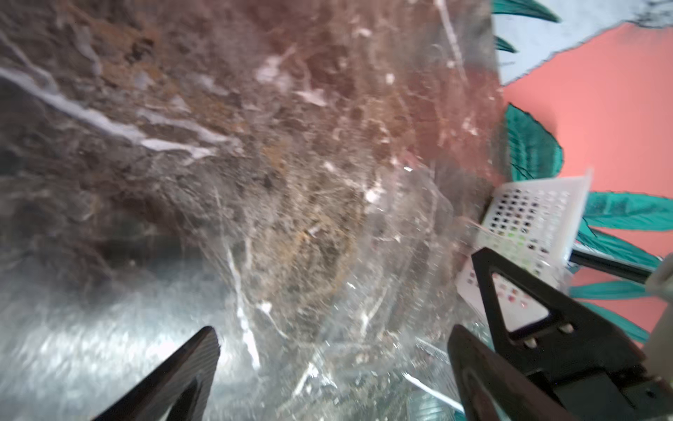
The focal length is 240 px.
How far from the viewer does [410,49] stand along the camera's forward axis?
0.184 m

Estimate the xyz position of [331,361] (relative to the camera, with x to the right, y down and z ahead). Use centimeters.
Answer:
(0.1, 13.1, 21.0)

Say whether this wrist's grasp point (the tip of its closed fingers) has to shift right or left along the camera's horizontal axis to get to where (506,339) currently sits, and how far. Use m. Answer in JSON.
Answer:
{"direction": "right", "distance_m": 0.108}

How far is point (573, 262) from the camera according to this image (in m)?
0.670

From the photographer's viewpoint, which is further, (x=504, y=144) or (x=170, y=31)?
(x=504, y=144)

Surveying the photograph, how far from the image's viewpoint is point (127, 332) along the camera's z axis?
0.103 metres

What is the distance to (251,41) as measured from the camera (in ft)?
0.360

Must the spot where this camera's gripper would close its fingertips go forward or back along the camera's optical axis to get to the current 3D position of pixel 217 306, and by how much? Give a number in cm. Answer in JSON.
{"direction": "forward", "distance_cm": 3.3}

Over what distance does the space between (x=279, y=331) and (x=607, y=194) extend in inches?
25.75

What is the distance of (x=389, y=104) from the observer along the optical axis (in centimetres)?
18.2

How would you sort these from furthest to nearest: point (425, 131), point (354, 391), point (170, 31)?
1. point (354, 391)
2. point (425, 131)
3. point (170, 31)

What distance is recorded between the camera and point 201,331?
0.292 feet

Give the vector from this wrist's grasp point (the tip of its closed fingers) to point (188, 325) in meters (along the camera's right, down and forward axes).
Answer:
(-0.072, 0.007, 0.025)

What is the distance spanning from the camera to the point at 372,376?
0.881 feet

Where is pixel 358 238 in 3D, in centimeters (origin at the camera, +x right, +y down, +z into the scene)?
(2.3, 2.6, 19.5)

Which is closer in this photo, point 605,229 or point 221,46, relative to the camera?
point 221,46

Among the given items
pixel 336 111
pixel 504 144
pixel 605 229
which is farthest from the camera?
pixel 605 229

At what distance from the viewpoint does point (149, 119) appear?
92 millimetres

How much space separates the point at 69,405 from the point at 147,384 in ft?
0.226

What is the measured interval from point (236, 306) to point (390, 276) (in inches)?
6.25

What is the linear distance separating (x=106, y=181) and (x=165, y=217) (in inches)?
0.91

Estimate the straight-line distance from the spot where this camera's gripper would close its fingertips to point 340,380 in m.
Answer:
0.170

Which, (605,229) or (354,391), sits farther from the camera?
(605,229)

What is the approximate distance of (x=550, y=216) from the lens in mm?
323

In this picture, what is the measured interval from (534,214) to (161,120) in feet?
1.442

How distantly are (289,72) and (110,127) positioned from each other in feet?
0.264

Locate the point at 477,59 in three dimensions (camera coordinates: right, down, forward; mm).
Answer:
(164, -150, 262)
